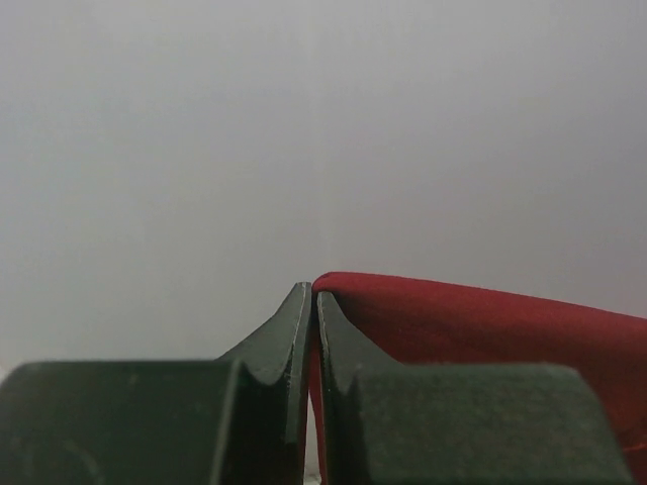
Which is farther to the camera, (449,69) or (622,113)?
(622,113)

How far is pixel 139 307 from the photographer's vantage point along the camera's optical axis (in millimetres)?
426

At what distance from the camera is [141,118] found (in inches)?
13.07

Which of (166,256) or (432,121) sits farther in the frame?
(166,256)

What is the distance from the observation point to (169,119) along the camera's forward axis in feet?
1.100

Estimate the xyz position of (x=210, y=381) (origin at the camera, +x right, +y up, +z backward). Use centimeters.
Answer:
(-0.9, -1.1, -3.3)

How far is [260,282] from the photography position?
0.432 metres

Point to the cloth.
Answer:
(485, 333)

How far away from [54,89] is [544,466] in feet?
1.277

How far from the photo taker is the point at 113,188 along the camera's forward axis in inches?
14.13

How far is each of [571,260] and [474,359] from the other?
1.314 ft

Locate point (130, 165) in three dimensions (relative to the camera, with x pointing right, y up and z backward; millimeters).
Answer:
(-164, 72, -350)

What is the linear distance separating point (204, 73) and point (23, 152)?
170 millimetres

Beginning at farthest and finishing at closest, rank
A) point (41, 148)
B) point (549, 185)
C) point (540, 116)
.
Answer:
point (549, 185) > point (540, 116) > point (41, 148)

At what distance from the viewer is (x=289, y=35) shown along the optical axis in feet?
1.032

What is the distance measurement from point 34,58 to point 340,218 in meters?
0.287

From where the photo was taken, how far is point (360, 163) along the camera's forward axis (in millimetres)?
376

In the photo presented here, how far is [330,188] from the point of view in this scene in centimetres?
38.7
